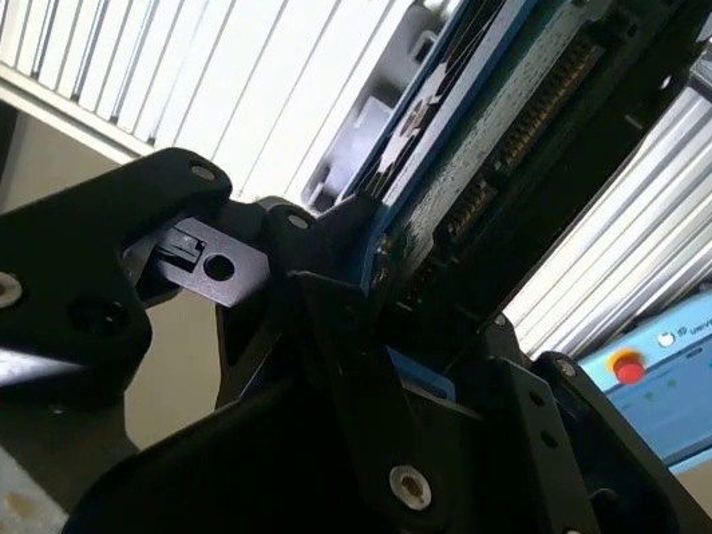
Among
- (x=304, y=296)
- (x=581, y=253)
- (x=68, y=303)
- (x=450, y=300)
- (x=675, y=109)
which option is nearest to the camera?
(x=68, y=303)

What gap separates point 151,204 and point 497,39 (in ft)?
0.262

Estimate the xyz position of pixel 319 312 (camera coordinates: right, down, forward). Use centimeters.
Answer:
(-0.6, 0.8, 8.9)

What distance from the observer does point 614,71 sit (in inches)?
3.65

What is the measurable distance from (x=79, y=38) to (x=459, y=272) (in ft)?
1.745

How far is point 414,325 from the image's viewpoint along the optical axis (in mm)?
116

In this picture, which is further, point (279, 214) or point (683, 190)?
point (683, 190)

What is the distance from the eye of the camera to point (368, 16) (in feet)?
1.505

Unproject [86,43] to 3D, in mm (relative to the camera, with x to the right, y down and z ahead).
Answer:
(-256, -213, 506)

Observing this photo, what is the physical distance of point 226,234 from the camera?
0.105 m

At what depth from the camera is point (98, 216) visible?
0.087 m

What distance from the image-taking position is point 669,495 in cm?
9.1

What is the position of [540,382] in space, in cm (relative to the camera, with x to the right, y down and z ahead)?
(3.7, 2.3, 10.4)

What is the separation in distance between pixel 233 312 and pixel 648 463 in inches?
3.38

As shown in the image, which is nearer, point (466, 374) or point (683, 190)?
point (466, 374)

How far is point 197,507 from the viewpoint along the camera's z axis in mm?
61

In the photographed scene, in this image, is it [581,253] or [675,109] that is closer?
[675,109]

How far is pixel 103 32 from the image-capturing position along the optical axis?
1.634 feet

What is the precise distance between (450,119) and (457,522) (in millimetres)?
84

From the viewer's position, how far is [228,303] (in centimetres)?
11.0

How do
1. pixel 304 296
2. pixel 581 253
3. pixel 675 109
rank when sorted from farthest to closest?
1. pixel 581 253
2. pixel 675 109
3. pixel 304 296

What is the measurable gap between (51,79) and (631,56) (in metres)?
0.581

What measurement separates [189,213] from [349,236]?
0.153 ft
